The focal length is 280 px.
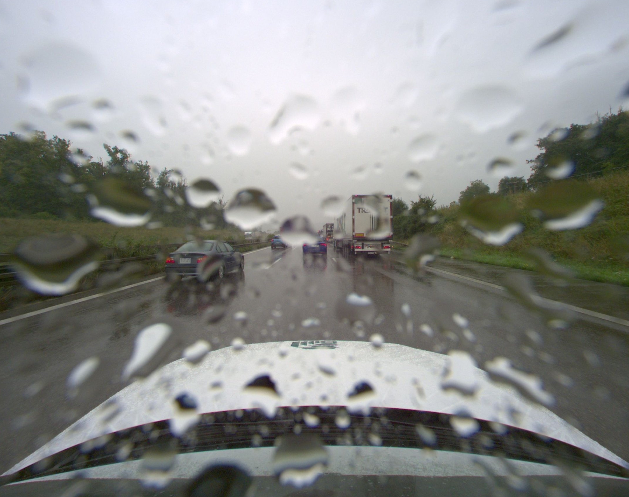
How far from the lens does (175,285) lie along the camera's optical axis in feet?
27.9

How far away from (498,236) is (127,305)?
879 inches

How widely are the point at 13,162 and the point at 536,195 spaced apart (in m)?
79.4

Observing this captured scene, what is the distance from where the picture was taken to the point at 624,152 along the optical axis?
69.2 m

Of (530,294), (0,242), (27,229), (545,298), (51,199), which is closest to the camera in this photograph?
(545,298)

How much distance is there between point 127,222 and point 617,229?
74.7 metres

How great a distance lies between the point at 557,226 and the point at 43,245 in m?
48.9

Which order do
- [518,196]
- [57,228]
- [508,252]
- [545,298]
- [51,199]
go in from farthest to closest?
1. [51,199]
2. [57,228]
3. [518,196]
4. [508,252]
5. [545,298]

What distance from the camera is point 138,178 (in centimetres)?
7528

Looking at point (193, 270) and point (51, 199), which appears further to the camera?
point (51, 199)

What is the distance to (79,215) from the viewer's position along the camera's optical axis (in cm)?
6078

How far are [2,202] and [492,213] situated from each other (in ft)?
254

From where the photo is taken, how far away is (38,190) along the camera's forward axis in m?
50.1

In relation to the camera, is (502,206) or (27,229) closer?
(502,206)

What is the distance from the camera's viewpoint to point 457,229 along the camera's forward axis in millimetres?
26321

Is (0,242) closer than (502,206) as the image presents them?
No

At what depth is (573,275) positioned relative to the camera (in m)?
9.92

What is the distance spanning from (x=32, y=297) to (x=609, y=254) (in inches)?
786

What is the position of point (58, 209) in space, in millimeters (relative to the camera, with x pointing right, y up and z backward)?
(-48505, 7441, -52452)

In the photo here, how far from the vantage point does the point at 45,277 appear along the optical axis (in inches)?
292

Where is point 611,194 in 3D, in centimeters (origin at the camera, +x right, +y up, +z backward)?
(1564, 283, -1512)

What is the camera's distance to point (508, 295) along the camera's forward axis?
23.0 ft

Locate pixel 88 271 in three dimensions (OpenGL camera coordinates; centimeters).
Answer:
(-707, -68, -881)
